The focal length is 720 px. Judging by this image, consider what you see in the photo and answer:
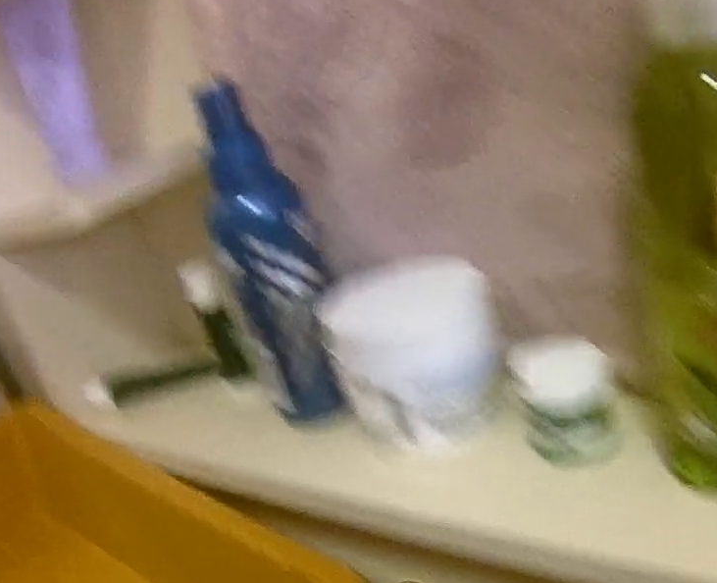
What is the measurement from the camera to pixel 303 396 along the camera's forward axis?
31.9 centimetres

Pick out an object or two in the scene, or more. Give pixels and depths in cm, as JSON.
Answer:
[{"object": "cream shelf", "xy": [615, 543], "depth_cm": 20.4}, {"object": "tray", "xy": [25, 554], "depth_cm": 38.9}, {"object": "blue spray bottle", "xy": [267, 258], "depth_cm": 30.0}, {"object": "small pot", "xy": [567, 397], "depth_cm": 23.9}, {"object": "white jar", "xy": [419, 348], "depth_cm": 25.9}]

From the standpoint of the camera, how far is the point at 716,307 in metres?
0.185

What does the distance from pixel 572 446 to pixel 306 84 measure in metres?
0.179

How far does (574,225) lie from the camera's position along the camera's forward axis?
0.837 ft

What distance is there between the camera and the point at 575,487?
23.4 cm

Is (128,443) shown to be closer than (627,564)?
No

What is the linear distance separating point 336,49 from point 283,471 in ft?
0.572

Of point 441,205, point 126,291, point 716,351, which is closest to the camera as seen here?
point 716,351

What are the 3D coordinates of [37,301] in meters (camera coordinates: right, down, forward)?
(-0.190, -0.001, 0.408)

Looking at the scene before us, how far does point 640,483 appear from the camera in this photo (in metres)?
0.225

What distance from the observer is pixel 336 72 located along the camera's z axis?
28.7cm

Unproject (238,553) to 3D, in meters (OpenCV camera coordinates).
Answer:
(-0.056, 0.116, 0.314)

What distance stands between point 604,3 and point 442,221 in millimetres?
110

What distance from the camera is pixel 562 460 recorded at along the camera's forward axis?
247 mm

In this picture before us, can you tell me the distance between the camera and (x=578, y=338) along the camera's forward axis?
0.274m

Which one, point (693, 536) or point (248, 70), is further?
point (248, 70)

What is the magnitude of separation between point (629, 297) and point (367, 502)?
0.400ft
